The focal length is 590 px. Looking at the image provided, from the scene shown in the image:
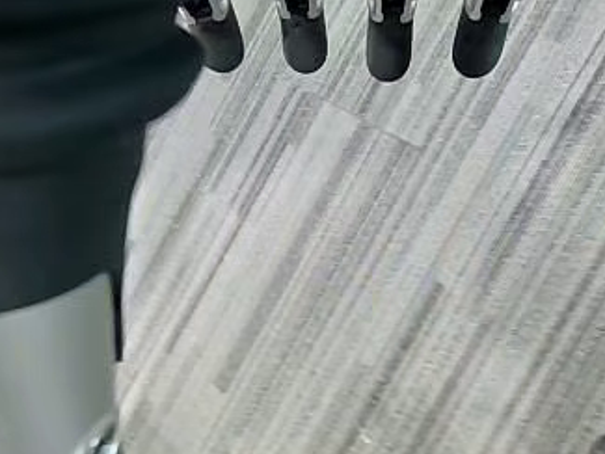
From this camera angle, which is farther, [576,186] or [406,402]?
[406,402]

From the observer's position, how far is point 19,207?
64 mm

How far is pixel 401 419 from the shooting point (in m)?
0.682

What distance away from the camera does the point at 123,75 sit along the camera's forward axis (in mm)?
62

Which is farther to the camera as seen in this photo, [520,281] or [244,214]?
[244,214]

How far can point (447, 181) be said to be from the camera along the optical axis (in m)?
0.702

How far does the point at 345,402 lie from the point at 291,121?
409mm

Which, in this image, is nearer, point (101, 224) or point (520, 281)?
point (101, 224)

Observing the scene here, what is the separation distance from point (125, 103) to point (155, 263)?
95.8 cm

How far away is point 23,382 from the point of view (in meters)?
0.075

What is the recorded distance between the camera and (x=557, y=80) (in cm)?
64.5

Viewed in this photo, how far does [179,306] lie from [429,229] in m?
0.435

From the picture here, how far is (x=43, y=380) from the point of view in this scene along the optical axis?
77mm

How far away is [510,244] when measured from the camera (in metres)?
0.641

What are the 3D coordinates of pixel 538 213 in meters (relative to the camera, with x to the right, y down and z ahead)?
(0.261, -0.016, 0.630)

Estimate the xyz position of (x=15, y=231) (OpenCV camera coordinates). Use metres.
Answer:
(-0.030, 0.000, 0.065)

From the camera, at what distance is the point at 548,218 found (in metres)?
0.623

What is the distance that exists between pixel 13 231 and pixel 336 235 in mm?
726

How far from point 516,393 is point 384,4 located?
0.550 metres

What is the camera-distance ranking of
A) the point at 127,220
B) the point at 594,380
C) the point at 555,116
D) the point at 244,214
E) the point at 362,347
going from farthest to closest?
the point at 244,214 > the point at 362,347 > the point at 555,116 > the point at 594,380 > the point at 127,220

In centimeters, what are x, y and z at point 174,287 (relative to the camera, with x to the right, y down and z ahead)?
(-20.3, 9.5, 95.5)

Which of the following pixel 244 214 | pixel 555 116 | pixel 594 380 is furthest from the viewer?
pixel 244 214

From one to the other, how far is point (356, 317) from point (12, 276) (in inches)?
27.22
